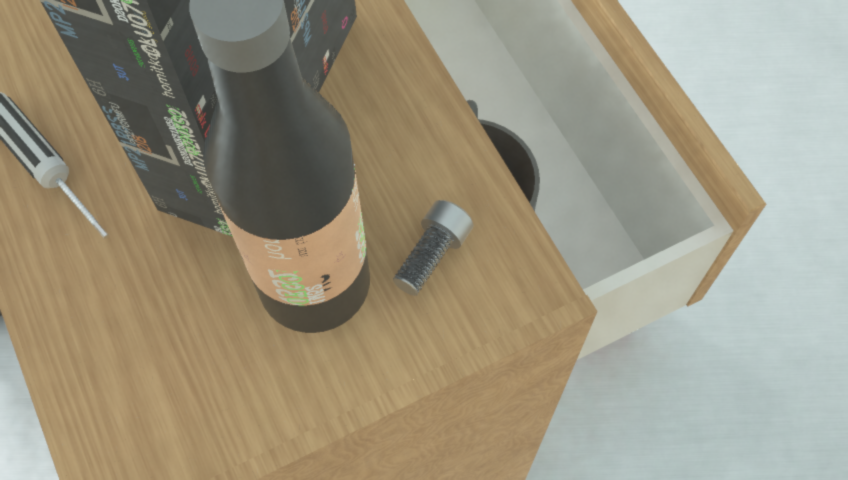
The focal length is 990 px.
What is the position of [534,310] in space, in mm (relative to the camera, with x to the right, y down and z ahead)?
(58, 37, 519)

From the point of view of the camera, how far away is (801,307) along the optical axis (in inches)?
41.41

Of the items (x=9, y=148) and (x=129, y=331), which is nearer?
(x=129, y=331)

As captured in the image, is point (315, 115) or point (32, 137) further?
point (32, 137)

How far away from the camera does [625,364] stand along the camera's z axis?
1027mm

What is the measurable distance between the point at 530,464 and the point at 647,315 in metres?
0.243

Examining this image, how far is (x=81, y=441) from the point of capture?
1.611 feet

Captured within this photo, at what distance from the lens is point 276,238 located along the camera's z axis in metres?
0.409

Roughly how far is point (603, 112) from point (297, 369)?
0.286m

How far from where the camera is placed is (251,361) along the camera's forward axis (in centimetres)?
50.8

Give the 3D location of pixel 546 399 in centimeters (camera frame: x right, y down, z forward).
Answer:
(8.0, 10.5, 64.9)

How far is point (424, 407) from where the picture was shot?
51.7 cm

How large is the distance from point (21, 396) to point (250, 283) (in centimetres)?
60.2

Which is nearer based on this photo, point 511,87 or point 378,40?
point 378,40

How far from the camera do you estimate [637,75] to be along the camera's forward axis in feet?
2.006

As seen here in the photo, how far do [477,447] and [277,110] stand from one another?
38.6 centimetres

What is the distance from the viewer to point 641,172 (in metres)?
0.647
